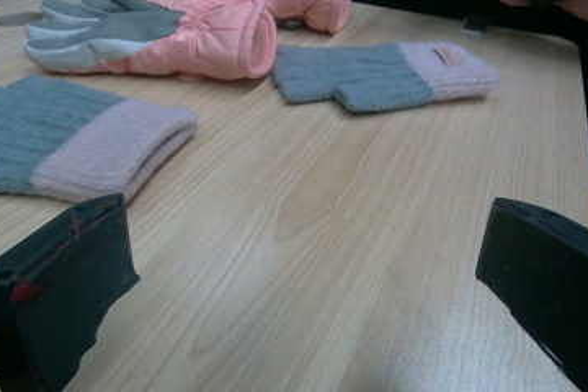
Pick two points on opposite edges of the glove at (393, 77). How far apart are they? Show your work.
Physical size ≈ 15.7 cm
Edges: (275, 80), (497, 75)
Apparent size = √((497 − 275)² + (80 − 75)²) = 222 px
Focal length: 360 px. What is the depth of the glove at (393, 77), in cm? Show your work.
Distance from the camera = focal length × physical size / apparent size = 360 × 15.7 / 222 = 25.5 cm
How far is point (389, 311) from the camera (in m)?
0.134
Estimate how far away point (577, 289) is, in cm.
6.5
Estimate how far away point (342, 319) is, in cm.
13.1
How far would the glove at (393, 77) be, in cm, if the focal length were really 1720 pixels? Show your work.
Distance from the camera = focal length × physical size / apparent size = 1720 × 15.7 / 222 = 121.6 cm
